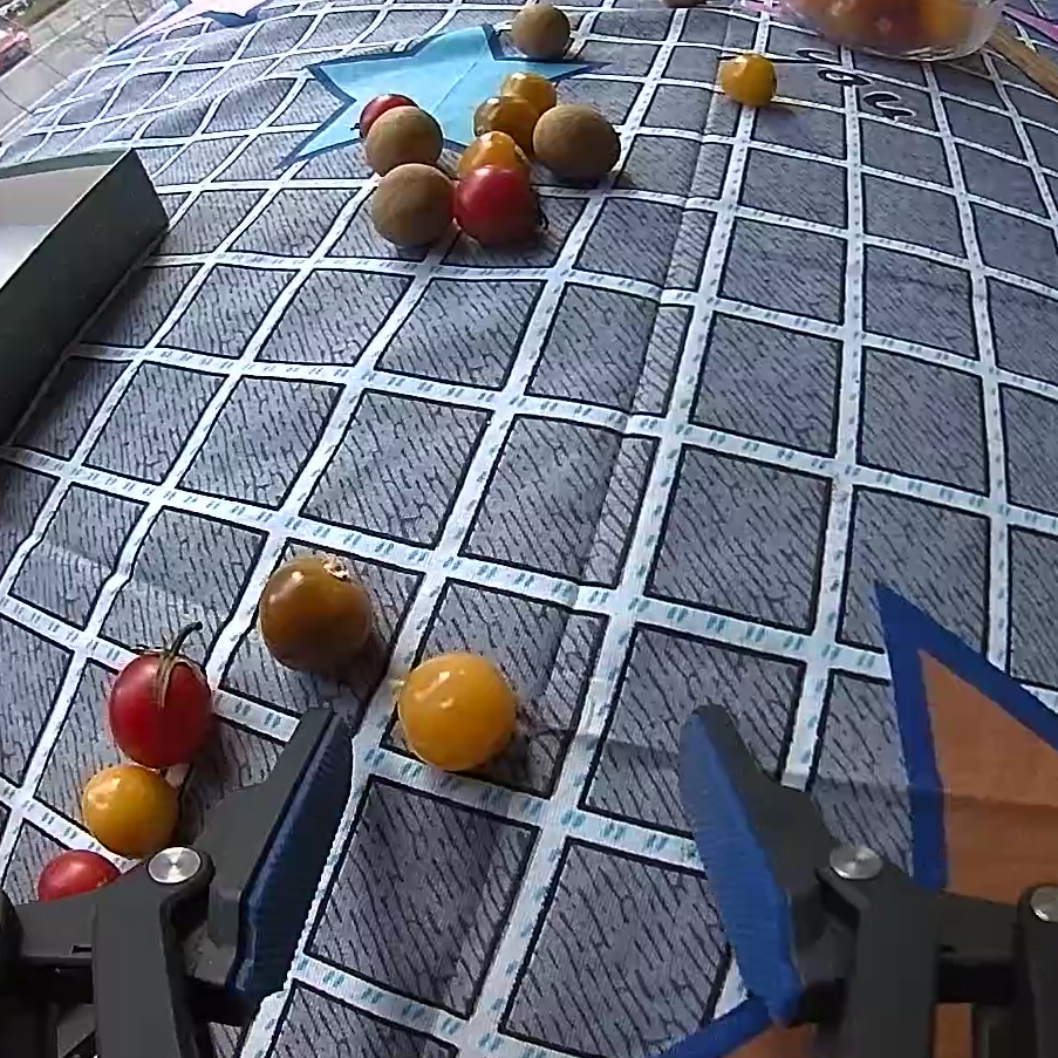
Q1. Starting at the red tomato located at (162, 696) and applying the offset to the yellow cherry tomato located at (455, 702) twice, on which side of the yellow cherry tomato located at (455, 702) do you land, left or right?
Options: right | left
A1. right

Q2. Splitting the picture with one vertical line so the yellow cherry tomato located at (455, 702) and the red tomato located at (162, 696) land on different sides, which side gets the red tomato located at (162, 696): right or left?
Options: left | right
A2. left

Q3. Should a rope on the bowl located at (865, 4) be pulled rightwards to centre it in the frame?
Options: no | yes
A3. no

